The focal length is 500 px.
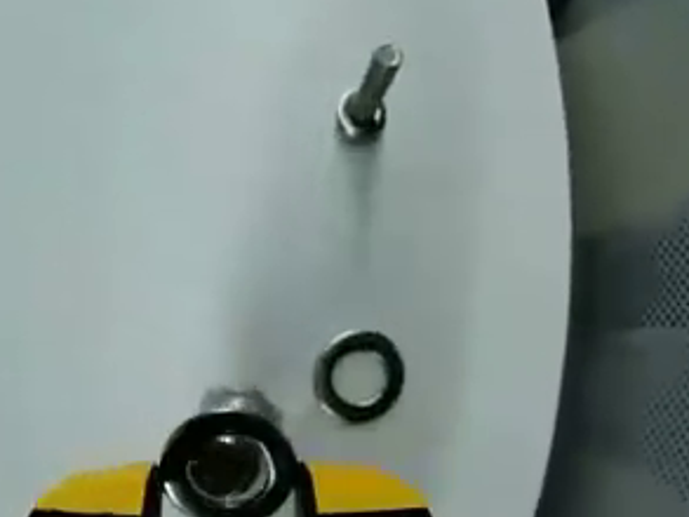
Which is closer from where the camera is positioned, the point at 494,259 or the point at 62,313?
the point at 62,313

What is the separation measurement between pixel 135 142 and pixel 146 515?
0.528 feet

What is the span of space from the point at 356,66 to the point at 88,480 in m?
0.191

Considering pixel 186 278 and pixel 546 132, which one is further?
pixel 546 132

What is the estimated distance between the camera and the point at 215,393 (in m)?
0.184

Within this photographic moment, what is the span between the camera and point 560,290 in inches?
8.39

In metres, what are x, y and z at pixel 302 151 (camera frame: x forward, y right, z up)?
(0.203, -0.017, 0.044)

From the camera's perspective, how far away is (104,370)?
0.181 metres

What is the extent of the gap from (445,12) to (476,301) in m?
0.137

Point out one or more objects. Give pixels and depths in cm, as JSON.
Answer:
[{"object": "nut", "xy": [224, 466], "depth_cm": 12.1}, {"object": "washer", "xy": [358, 374], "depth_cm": 19.5}]

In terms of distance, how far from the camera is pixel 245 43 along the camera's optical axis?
0.206 metres

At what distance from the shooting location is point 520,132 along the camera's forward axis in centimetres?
22.0

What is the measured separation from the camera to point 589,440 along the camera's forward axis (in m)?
0.214

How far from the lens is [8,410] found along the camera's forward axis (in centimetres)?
17.2

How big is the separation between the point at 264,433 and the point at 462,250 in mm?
119

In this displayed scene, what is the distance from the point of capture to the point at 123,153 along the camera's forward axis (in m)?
0.192

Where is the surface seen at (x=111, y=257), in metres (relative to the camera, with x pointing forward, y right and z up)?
(0.186, -0.094, 0.000)
